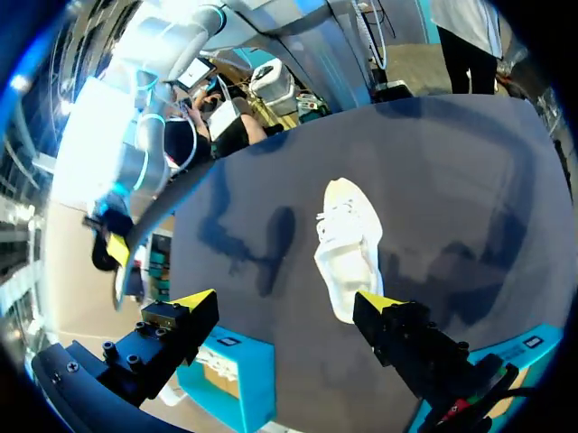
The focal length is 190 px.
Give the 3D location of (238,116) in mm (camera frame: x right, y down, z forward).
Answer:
(-316, -688, 1097)

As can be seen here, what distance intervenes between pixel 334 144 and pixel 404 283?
37.8cm

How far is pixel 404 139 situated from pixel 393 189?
0.455ft

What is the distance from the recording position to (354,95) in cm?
68.0

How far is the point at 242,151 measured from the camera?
67.7 centimetres

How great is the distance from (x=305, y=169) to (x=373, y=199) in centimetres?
20.4

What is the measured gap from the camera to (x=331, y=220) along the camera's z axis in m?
0.33

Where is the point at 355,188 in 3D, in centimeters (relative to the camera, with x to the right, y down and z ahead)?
(13.7, -6.4, 36.2)

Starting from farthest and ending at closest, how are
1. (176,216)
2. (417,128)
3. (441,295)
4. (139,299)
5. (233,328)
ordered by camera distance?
(139,299) > (176,216) > (233,328) > (417,128) > (441,295)

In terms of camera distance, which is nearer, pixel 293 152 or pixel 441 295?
pixel 441 295

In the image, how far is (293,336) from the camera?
0.42 m

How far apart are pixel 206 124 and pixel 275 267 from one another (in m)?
1.34

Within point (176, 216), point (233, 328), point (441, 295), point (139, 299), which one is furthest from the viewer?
point (139, 299)

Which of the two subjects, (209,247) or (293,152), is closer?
(293,152)

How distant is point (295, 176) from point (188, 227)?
22.07 inches

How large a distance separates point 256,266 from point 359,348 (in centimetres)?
34.6

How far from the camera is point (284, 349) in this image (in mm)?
419

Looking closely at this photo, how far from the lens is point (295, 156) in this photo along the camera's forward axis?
530 millimetres

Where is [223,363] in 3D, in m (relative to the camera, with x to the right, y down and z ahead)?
(-0.179, 0.401, 0.407)

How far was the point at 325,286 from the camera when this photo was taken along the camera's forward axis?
1.329 feet

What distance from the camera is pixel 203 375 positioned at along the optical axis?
0.54 metres

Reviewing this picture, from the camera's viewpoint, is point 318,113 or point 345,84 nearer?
point 345,84

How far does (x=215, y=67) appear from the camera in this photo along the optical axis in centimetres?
163.5
